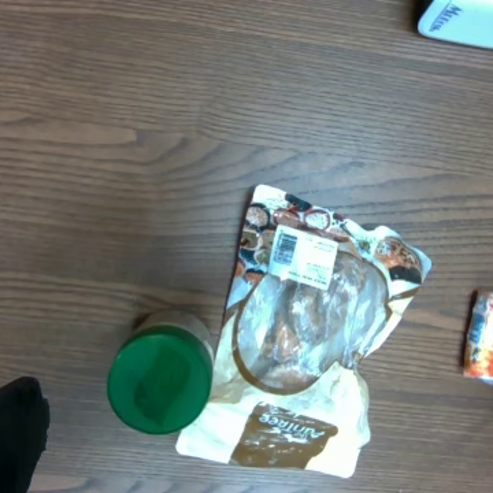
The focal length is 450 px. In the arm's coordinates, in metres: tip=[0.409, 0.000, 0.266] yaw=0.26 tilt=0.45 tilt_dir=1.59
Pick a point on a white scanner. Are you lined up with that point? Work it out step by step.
White scanner: at (478, 22)
Going straight down, the gripper lands at: (225, 282)
Gap right in the picture: about 0.192 m
Gap up in the picture: about 0.207 m
Picture right, in the arm's axes = (cos(yaw), sin(yaw)) = (cos(0.26), sin(0.26)) = (0.966, 0.257)
Picture up, in the arm's axes = (-sin(yaw), cos(yaw)) = (-0.257, 0.966)
Move = gap right * picture right + gap up * picture up = 0.192 * (0.966, 0.257) + 0.207 * (-0.257, 0.966) = (0.132, 0.249) m
New position = tip + move = (0.409, 0.000) + (0.132, 0.249) = (0.541, 0.249) m
Length of the move = sqrt(0.132^2 + 0.249^2) = 0.282 m
Lined up (within 0.02 m)? 0.282 >= 0.02, so no
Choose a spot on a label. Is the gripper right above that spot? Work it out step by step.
Label: at (306, 252)
Going straight down, the gripper lands at: (225, 282)
Gap right in the picture: about 0.060 m
Gap up in the picture: about 0.026 m
Picture right, in the arm's axes = (cos(yaw), sin(yaw)) = (cos(0.26), sin(0.26)) = (0.966, 0.257)
Picture up, in the arm's axes = (-sin(yaw), cos(yaw)) = (-0.257, 0.966)
Move = gap right * picture right + gap up * picture up = 0.060 * (0.966, 0.257) + 0.026 * (-0.257, 0.966) = (0.051, 0.041) m
New position = tip + move = (0.409, 0.000) + (0.051, 0.041) = (0.460, 0.041) m
Length of the move = sqrt(0.051^2 + 0.041^2) = 0.065 m
Lined up (within 0.02 m)? 0.065 >= 0.02, so no
